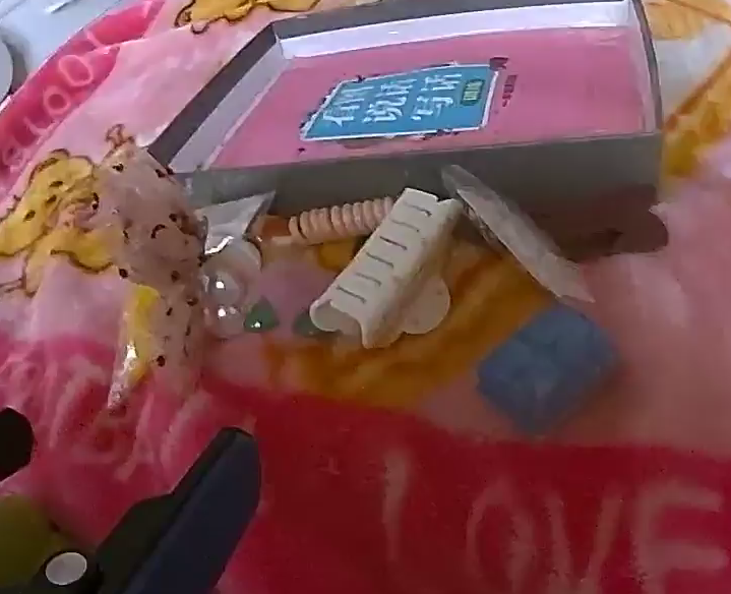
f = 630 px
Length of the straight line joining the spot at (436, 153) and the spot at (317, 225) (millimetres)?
73 mm
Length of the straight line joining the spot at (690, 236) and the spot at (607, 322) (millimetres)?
65 mm
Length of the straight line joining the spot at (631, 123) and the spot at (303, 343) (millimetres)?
215 mm
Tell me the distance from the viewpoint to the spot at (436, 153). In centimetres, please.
28.5 cm
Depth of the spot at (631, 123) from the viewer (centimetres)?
31.8 cm
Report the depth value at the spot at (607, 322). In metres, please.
0.233 m
